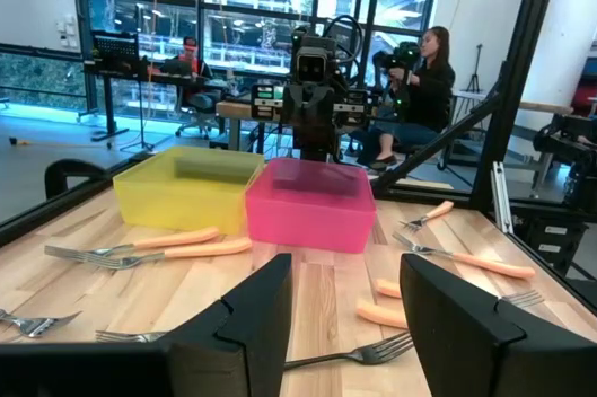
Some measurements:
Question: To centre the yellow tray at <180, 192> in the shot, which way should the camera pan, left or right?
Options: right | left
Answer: left

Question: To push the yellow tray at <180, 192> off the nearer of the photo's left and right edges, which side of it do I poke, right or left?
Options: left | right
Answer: right

